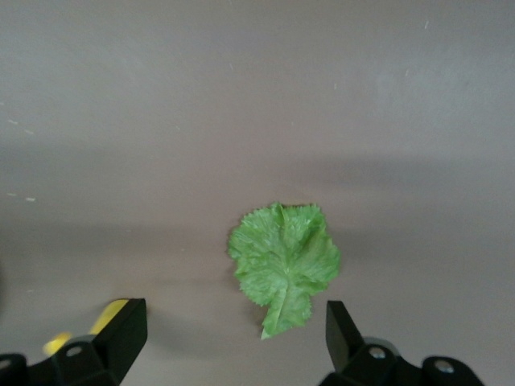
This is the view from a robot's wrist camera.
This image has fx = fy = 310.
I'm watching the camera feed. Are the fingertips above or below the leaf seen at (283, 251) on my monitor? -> The fingertips appear below the leaf seen at (283, 251) in the image.
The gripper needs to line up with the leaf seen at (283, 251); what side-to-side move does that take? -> 3.8 cm to the right, more or less.
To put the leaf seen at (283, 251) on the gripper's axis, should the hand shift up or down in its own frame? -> Move down.
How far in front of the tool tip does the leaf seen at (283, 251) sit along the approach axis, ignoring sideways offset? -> 17.1 cm along the approach axis.
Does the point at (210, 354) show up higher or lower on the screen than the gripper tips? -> The point at (210, 354) is lower in the picture.
